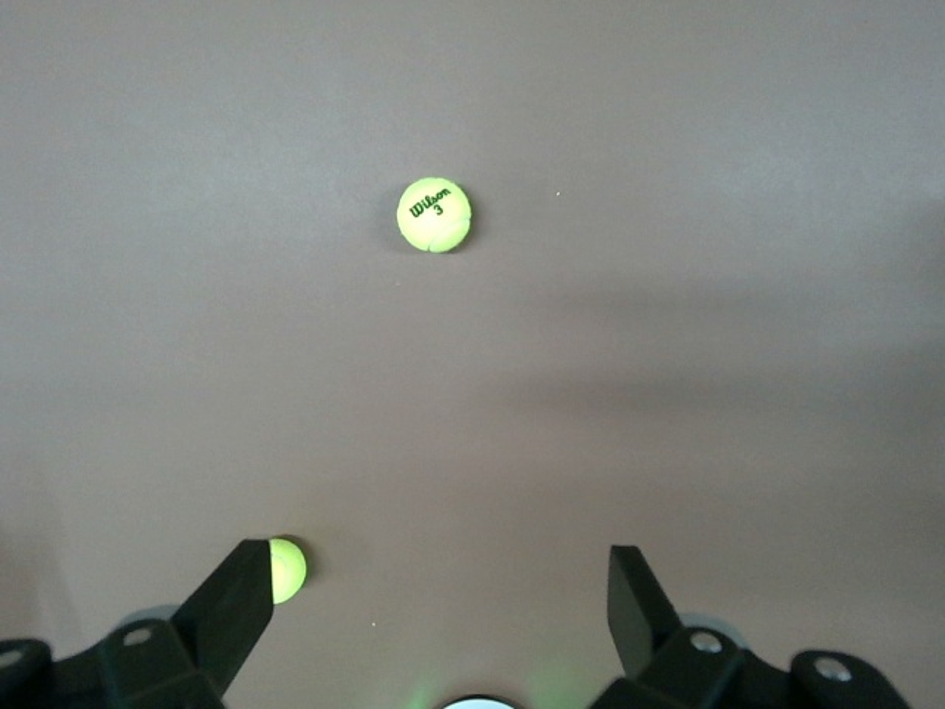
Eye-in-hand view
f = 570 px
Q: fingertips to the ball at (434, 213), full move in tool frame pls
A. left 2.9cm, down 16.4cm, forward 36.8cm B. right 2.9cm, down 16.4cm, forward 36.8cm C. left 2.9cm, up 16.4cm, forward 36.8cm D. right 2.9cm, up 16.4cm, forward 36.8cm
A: C
